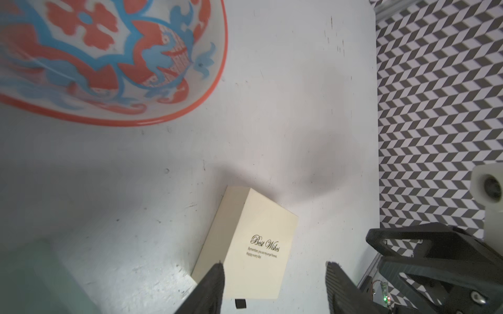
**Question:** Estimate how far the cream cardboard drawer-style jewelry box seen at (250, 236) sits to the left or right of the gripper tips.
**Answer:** Left: 1.0 cm.

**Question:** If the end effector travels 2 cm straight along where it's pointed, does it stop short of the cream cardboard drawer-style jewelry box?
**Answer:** Yes.

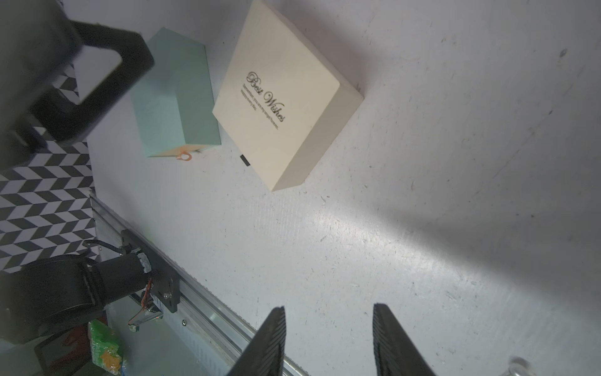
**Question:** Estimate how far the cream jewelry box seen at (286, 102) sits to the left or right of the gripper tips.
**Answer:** Left: 1.6 cm.

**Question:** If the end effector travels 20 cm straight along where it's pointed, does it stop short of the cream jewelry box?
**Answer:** No.

